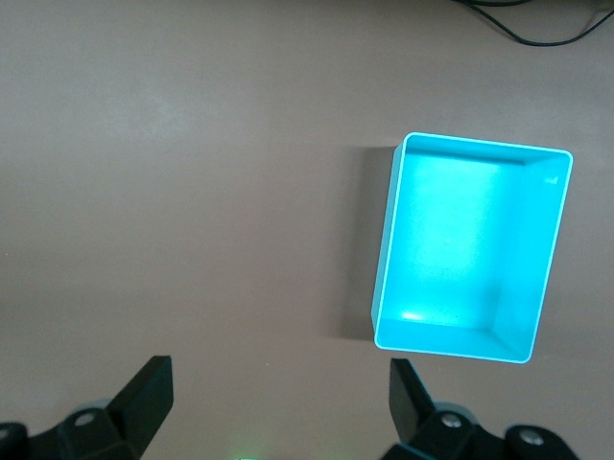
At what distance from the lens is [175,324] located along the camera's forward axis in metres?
0.662

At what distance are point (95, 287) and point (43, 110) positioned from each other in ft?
1.019

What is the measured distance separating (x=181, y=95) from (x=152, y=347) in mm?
445

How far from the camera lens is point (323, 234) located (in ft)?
2.091

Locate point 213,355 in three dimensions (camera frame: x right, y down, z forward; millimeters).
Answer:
(-173, 224, 670)

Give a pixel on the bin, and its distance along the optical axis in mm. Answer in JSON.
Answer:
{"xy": [389, 240], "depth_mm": 554}

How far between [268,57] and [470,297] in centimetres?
53.3

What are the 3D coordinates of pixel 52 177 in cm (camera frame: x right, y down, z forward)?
(-43.7, -9.2, 62.6)

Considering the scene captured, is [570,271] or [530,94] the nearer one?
[530,94]

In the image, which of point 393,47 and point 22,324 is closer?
point 393,47

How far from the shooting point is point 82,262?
0.646 meters

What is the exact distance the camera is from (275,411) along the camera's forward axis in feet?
2.249

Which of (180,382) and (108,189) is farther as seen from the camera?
(180,382)

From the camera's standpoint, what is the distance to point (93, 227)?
0.638m

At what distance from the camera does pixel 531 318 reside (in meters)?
0.559

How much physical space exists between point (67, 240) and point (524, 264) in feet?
2.517

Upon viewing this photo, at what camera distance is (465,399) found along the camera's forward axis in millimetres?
679

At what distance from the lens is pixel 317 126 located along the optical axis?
612 mm
